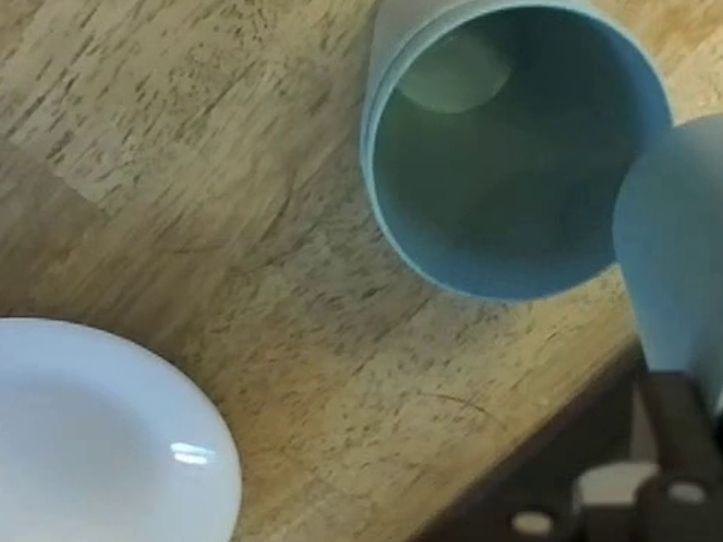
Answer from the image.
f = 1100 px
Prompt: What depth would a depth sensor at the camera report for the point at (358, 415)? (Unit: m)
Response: 0.508 metres

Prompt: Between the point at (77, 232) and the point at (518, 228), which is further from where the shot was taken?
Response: The point at (77, 232)

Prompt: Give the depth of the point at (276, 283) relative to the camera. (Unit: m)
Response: 0.474 metres

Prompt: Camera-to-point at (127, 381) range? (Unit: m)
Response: 0.478 metres

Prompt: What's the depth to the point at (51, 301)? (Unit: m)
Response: 0.468 metres

